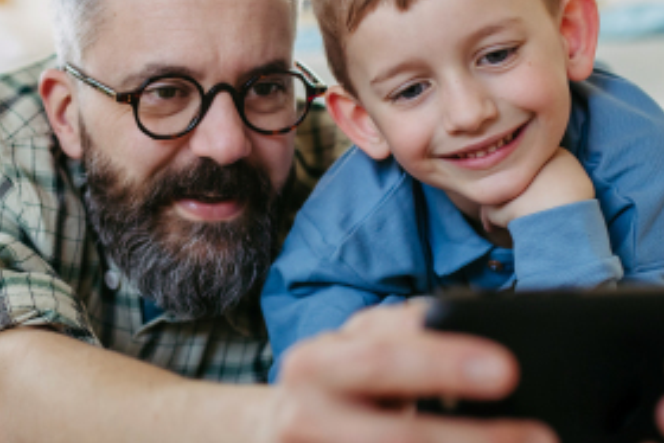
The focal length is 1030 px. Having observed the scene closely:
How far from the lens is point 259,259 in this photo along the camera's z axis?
1.00 metres

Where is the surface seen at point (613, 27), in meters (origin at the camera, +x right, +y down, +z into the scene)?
(0.64, -0.45, 2.47)

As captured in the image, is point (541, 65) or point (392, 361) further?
point (541, 65)

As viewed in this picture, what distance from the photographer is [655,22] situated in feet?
8.05

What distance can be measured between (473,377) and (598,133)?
0.51 meters

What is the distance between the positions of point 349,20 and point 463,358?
1.66 feet

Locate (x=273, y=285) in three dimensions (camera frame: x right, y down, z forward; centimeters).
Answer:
(-5, 6, 95)

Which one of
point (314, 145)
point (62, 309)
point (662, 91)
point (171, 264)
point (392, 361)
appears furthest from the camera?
point (662, 91)

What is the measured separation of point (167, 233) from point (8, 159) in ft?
0.60

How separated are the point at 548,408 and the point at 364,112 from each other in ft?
1.55

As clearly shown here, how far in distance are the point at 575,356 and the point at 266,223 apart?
19.9 inches

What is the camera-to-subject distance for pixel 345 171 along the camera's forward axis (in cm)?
99

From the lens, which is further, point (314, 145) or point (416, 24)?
point (314, 145)

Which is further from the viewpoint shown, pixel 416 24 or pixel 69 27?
pixel 69 27

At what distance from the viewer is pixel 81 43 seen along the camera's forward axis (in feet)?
3.30

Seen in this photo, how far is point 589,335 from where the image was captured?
1.72ft

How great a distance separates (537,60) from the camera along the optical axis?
0.87 meters

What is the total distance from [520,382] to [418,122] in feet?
1.26

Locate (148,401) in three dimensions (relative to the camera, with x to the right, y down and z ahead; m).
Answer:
(-0.12, 0.12, 0.65)

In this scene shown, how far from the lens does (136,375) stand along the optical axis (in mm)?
684

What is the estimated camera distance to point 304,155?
1260 millimetres

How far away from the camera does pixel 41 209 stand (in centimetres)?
97

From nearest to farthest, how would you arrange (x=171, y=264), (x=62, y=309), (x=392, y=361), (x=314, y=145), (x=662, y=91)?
(x=392, y=361), (x=62, y=309), (x=171, y=264), (x=314, y=145), (x=662, y=91)
